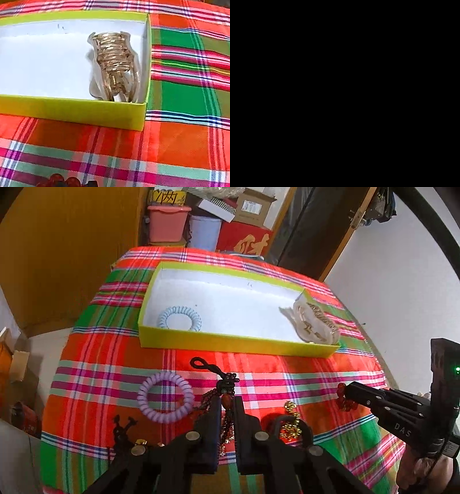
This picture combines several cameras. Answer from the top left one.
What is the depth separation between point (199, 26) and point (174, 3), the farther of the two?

5.8 centimetres

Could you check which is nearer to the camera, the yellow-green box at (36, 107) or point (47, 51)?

the yellow-green box at (36, 107)

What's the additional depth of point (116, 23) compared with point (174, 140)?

10.1 centimetres

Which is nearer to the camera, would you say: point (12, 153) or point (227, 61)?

point (12, 153)

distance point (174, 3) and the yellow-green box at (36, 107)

31.0 centimetres

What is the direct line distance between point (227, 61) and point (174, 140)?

14.3 centimetres

